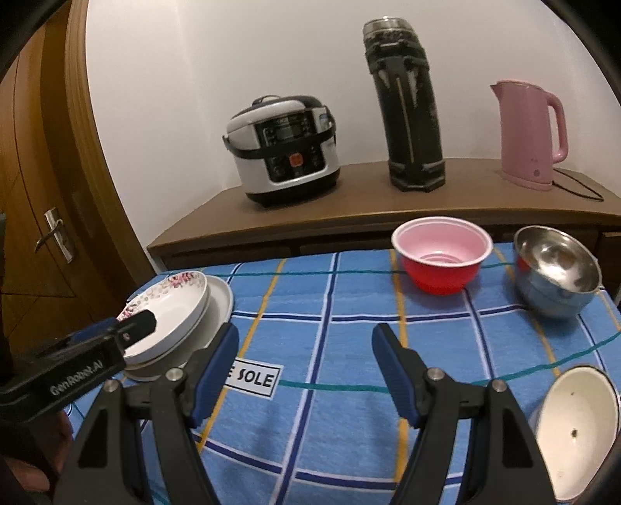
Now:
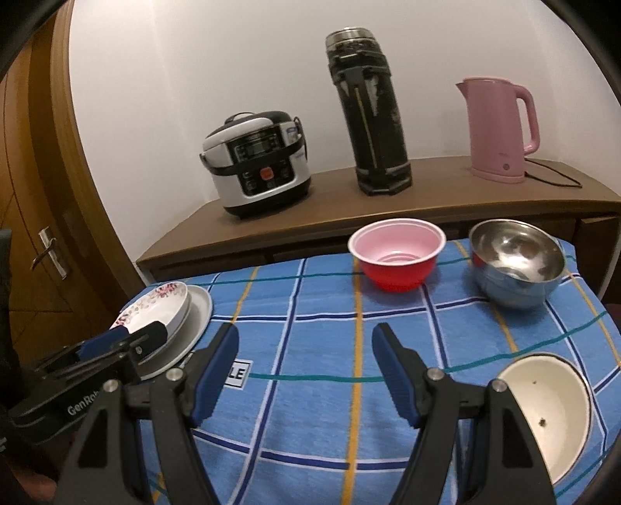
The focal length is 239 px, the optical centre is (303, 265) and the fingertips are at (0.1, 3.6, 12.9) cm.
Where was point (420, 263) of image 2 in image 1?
[469, 265]
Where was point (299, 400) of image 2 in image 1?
[340, 413]
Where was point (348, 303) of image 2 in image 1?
[389, 304]
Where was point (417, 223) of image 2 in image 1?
[459, 223]
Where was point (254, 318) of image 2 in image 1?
[283, 316]
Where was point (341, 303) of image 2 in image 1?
[381, 304]
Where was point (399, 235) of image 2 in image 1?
[442, 234]
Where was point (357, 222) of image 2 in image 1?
[394, 217]
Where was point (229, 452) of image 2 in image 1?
[258, 472]
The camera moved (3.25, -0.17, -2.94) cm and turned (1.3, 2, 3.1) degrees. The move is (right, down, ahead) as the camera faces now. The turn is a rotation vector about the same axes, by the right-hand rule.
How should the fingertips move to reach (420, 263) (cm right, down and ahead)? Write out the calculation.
Match in image 1: (469, 265)
Lens distortion: too large to triangulate
Estimated depth: about 21.4 cm
Right of the camera: about 11.5 cm
Down from the camera: about -0.3 cm
From the fingertips = (right, down, depth) - fingertips = (11.5, -0.3, 21.4) - (0.1, 3.6, 12.9) = (11.4, -3.9, 8.5) cm
If I closed now, would that point be between the fingertips? no
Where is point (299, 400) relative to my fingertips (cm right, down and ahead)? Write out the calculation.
Match in image 1: (340, 413)
Lens distortion: too large to triangulate
Estimated depth: about 18.3 cm
Right of the camera: about -0.3 cm
Down from the camera: about 11.6 cm
From the fingertips = (right, down, depth) - fingertips = (-0.3, 11.6, 18.3) - (0.1, 3.6, 12.9) = (-0.4, 8.0, 5.4) cm
If I closed now, would that point be between the fingertips? no
